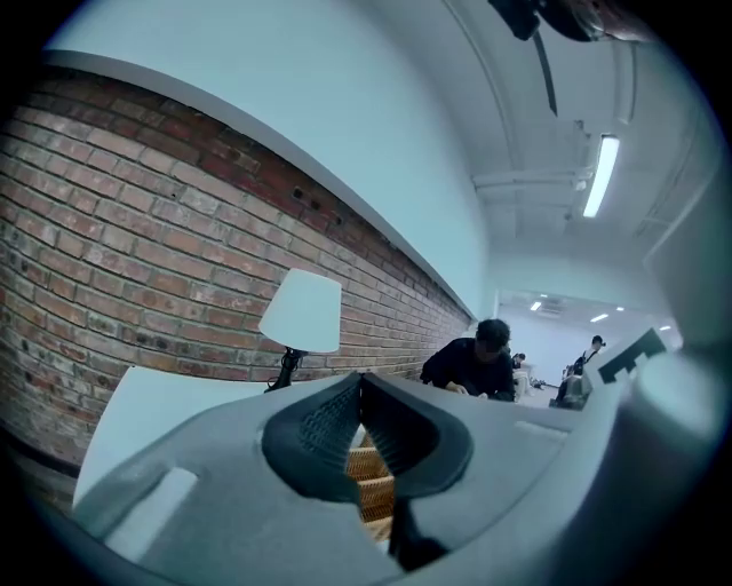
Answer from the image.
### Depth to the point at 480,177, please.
153.6 cm, roughly.

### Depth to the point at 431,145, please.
87.8 cm, roughly.

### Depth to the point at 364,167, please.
54.5 cm, roughly.

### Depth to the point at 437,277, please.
118.3 cm, roughly.

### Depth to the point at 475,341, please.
99.9 cm, roughly.

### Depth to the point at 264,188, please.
45.5 cm, roughly.

